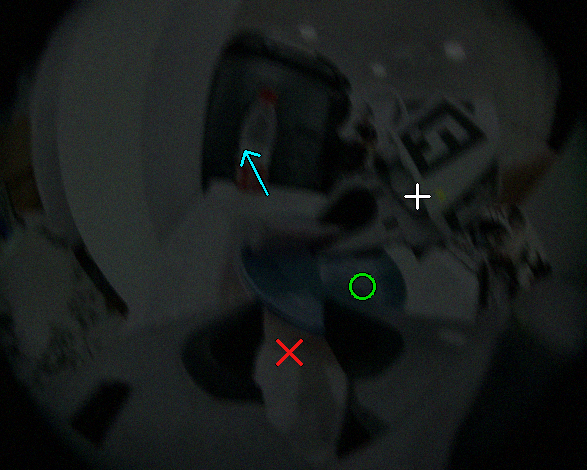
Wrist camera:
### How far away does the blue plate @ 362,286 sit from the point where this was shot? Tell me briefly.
15.1 cm from the camera.

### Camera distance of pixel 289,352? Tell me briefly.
Looks like 10.4 cm.

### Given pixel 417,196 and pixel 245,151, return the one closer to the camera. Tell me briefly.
Closer: pixel 417,196

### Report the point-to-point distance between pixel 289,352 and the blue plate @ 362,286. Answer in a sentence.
The distance is about 10.9 cm.

